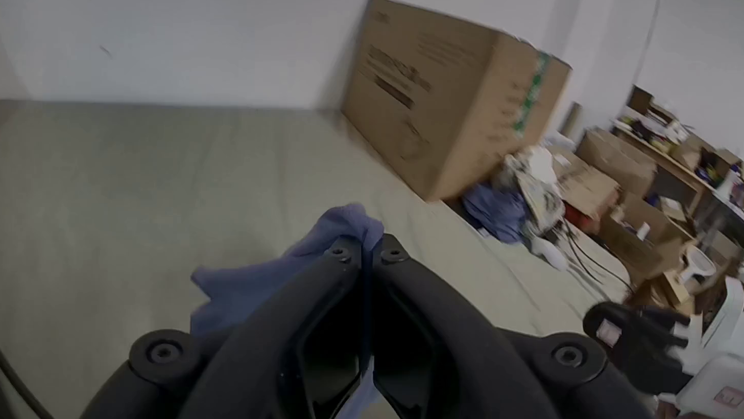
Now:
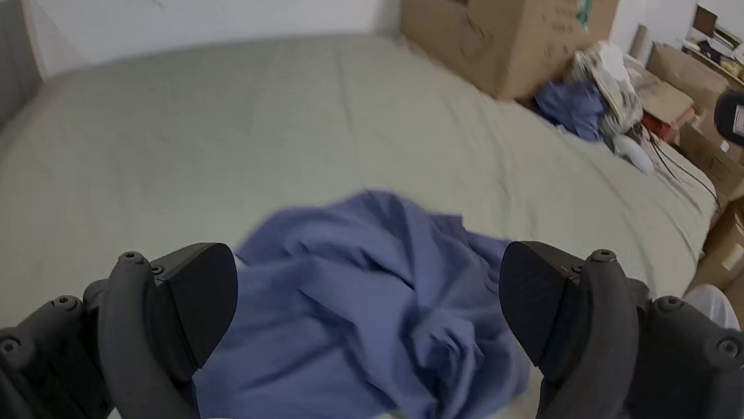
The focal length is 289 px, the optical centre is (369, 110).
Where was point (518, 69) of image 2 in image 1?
[449, 176]
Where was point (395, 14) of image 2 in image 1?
[339, 93]
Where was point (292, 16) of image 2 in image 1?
[239, 86]
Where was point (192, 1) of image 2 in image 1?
[142, 56]
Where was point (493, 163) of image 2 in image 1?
hidden
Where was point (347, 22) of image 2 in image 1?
[291, 97]
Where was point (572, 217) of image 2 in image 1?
hidden
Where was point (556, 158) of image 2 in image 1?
[476, 266]
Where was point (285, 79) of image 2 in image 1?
[228, 168]
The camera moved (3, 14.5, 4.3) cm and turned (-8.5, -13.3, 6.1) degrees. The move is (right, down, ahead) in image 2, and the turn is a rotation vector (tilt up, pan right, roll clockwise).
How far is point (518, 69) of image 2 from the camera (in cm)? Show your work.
Match in image 1: (449, 176)
Lens distortion: too large to triangulate
Estimated depth ≈ 67.2 cm
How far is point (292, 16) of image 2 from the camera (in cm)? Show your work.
Match in image 1: (239, 86)
Lens distortion: too large to triangulate
Estimated depth ≈ 100.0 cm
